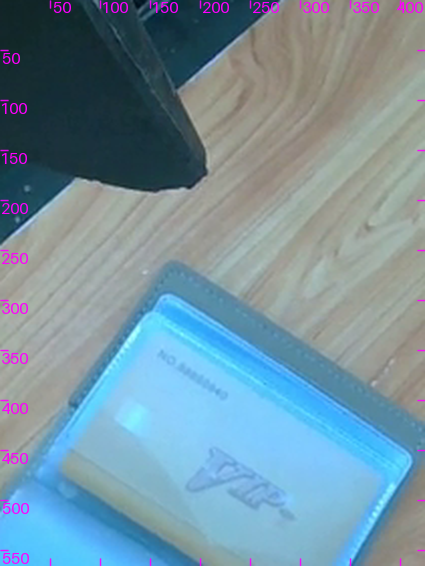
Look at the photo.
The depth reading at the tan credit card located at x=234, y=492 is 255 mm.
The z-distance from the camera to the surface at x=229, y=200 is 305 mm.
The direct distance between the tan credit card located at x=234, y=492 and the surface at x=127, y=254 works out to 87 mm.
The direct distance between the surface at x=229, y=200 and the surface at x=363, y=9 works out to 96 mm.
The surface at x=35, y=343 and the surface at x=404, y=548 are 134 mm apart.
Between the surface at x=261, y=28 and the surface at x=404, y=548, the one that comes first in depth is the surface at x=404, y=548.
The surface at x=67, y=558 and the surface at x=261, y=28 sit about 200 mm from each other.
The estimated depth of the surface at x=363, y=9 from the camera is 342 mm.
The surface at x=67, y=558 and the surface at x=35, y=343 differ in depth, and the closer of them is the surface at x=67, y=558.
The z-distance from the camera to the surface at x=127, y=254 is 293 mm.
